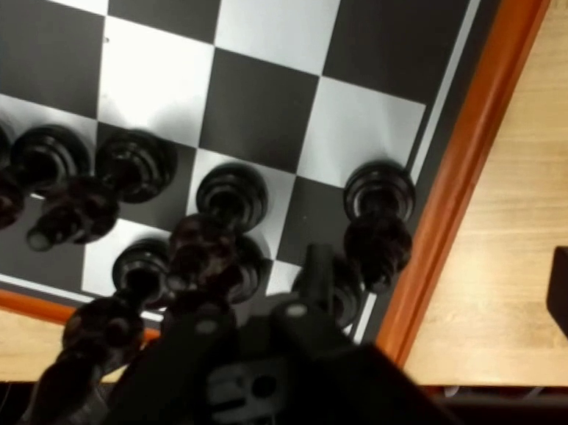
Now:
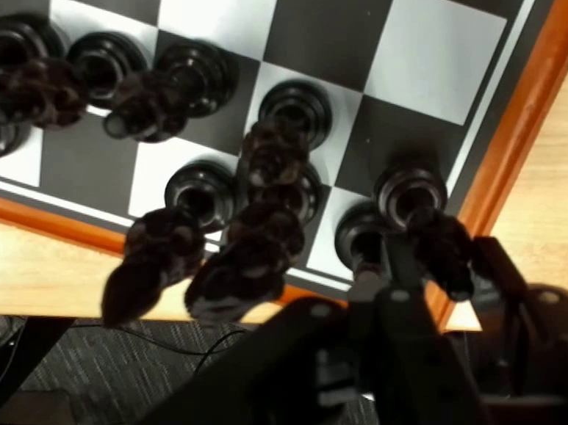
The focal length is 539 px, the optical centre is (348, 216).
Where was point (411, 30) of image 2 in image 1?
[336, 116]
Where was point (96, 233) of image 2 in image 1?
[52, 308]
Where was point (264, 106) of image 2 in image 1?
[201, 191]
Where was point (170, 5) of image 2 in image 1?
[107, 99]
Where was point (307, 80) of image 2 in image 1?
[242, 164]
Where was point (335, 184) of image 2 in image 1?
[276, 258]
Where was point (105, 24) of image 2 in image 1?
[47, 118]
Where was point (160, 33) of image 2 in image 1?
[99, 125]
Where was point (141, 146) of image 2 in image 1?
hidden
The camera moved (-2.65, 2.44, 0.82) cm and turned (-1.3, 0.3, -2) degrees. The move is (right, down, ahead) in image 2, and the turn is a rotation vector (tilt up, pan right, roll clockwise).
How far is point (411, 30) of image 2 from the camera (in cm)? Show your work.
Same point in image 1: (336, 116)
Lens distortion: small
With the camera's turn undone = (336, 116) rotated by (1.3, -0.3, 2) degrees = (337, 103)
Parallax in x = 337 - 411 = -74 px
Pixels from centre = 337 - 348 = -11 px
Depth = (focal length · move right - pixels from centre · move ahead) / parallax = (539 · (-2.65) - (-11) · 0.82) / (-74) = (-1428.35 - (-9.02)) / (-74) = -1419.33 / (-74) = 19.2 cm
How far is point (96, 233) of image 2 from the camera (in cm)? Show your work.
Same point in image 1: (52, 308)
Lens distortion: small
With the camera's turn undone = (52, 308) rotated by (1.3, -0.3, 2) degrees = (47, 285)
Parallax in y = 285 - 233 = 52 px
Pixels from centre = 285 - 216 = 69 px
Depth = (focal length · move down - pixels from centre · move ahead) / parallax = (539 · 2.44 - 69 · 0.82) / 52 = (1315.16 - 56.58) / 52 = 1258.58 / 52 = 24.2 cm
